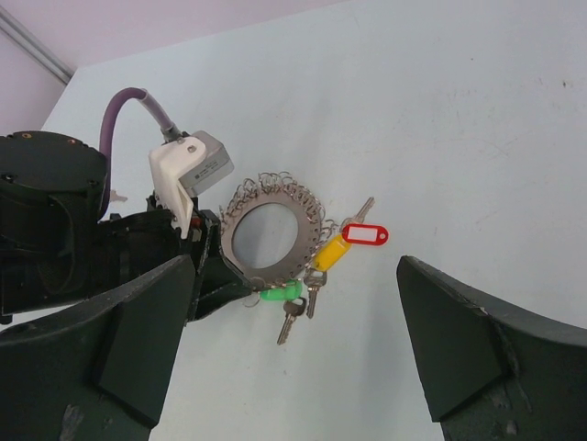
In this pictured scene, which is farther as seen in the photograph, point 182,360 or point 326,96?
point 326,96

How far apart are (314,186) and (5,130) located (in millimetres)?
733

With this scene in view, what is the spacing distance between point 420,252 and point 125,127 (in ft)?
1.846

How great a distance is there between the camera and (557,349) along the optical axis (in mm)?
59

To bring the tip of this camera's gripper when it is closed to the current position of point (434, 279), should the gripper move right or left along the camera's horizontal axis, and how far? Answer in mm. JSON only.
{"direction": "right", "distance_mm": 44}

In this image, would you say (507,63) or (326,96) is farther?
(326,96)

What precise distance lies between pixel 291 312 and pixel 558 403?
319 mm

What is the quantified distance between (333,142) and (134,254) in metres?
0.282

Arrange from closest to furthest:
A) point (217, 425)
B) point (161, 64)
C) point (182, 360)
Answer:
point (217, 425)
point (182, 360)
point (161, 64)

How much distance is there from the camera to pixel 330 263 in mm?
376

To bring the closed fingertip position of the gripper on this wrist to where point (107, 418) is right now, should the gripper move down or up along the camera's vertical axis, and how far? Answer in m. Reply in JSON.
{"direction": "down", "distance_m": 0.030}

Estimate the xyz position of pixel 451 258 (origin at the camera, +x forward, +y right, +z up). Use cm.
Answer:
(33.5, 14.5, -3.4)

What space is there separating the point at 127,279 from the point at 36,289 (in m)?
0.052

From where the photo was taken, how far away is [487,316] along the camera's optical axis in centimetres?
8.4

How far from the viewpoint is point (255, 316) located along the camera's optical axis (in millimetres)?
384

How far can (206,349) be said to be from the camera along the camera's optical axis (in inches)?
15.28

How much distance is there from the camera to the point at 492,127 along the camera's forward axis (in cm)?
37.7

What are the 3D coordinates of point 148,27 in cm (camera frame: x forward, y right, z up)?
(68.2, -28.7, 37.5)

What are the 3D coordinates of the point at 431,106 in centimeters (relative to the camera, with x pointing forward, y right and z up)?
(41.8, 15.7, 13.6)

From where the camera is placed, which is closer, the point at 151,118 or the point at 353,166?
the point at 353,166

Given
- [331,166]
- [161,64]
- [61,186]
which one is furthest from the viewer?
[161,64]

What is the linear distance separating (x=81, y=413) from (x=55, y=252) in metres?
0.165

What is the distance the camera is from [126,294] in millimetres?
100

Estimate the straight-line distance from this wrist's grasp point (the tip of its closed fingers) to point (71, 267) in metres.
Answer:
0.150

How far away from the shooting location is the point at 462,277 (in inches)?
12.76

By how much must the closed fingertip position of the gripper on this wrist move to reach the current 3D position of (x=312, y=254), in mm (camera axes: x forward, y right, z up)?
(240, 17, -17)

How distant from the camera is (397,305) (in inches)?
13.20
